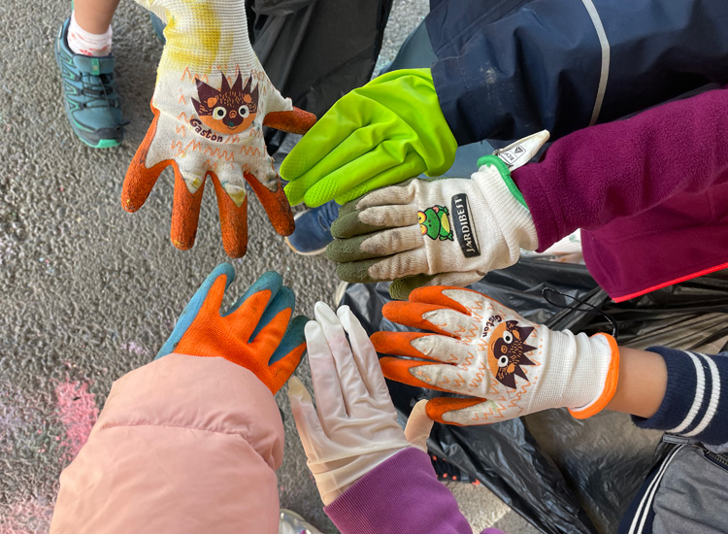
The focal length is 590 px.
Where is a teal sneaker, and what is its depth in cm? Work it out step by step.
Pixel: (89, 94)
Opposite edges: (63, 22), (109, 147)
Apparent span = √((109 - 63)² + (147 - 22)²) = 133 px
Real span ≈ 16.1 cm
Depth = focal length × real span / apparent span = 590 × 16.1 / 133 = 71.4 cm
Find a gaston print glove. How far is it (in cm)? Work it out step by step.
Pixel: (494, 358)
Opposite edges: (374, 335), (614, 385)
Apparent span = √((614 - 374)² + (385 - 335)²) = 245 px
Real span ≈ 20.3 cm
Depth = focal length × real span / apparent span = 590 × 20.3 / 245 = 48.9 cm
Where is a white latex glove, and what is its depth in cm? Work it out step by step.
Pixel: (347, 405)
Opposite edges: (327, 306), (358, 479)
Apparent span = √((358 - 327)² + (479 - 306)²) = 176 px
Real span ≈ 15.5 cm
Depth = focal length × real span / apparent span = 590 × 15.5 / 176 = 52.0 cm
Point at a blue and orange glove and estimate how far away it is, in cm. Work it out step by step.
Pixel: (243, 327)
Opposite edges: (181, 316), (305, 341)
Apparent span = √((305 - 181)² + (341 - 316)²) = 126 px
Real span ≈ 10.5 cm
Depth = focal length × real span / apparent span = 590 × 10.5 / 126 = 49.2 cm
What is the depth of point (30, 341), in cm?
70.1
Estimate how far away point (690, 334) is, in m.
0.59
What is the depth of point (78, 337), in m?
0.71
